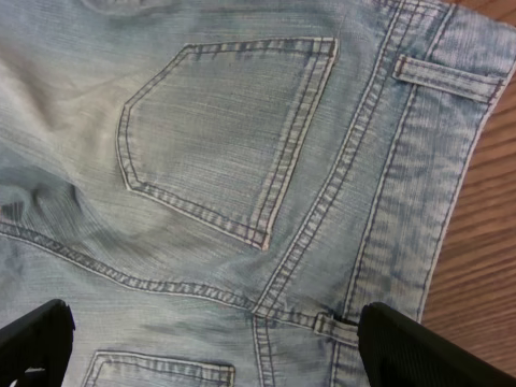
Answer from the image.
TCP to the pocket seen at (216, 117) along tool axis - 0.184 meters
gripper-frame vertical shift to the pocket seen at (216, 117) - up: 0.014 meters
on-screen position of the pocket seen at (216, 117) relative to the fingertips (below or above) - above
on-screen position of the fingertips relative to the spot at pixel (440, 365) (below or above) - above
